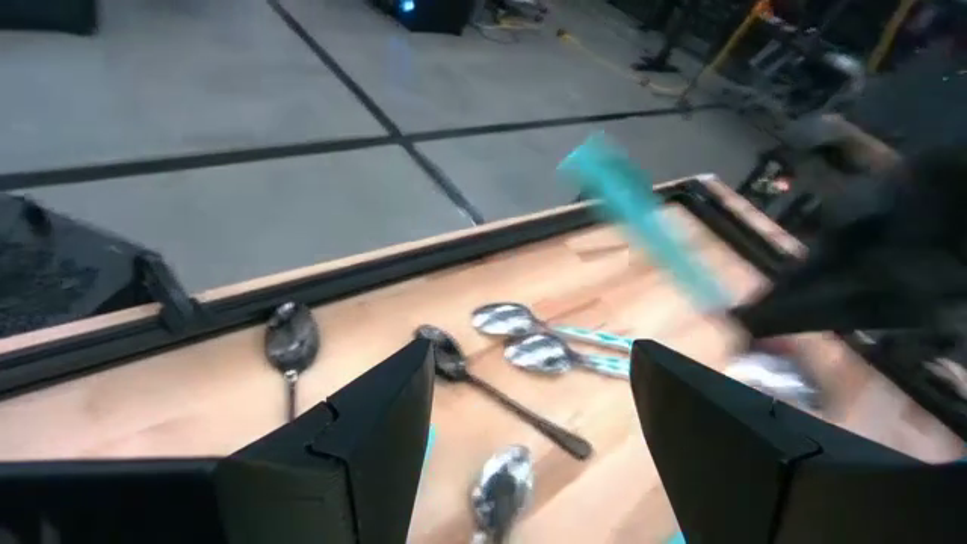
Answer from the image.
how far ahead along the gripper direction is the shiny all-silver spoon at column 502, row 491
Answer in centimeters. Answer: ~16.8 cm
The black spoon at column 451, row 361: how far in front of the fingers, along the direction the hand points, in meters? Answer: ~0.251 m
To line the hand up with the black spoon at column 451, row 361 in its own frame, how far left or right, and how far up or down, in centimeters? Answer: left 4.1 cm, then down 14.4 cm
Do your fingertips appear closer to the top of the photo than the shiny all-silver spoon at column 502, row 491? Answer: yes
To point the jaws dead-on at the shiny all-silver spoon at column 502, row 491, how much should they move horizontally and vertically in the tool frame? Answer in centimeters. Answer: left 0.1 cm, then down 19.8 cm
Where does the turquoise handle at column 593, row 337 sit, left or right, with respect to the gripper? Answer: right
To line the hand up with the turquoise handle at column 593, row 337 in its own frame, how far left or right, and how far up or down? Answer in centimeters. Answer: right 9.2 cm, then down 16.7 cm
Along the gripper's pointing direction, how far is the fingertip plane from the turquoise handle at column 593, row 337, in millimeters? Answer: ~340 mm
